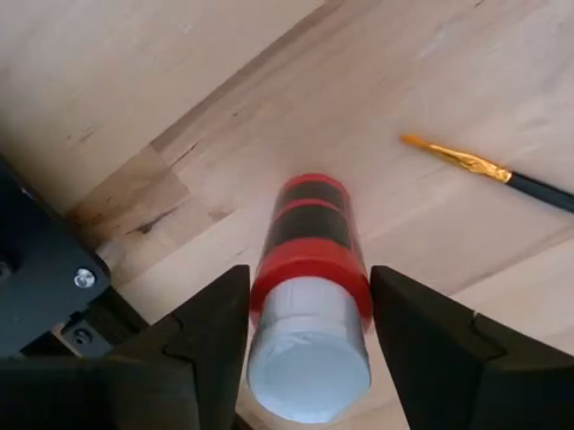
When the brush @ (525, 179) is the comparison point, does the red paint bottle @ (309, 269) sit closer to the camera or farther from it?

Closer

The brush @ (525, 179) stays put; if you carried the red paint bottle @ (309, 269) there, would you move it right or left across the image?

Right

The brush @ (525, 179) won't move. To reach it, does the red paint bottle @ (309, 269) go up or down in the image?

Up

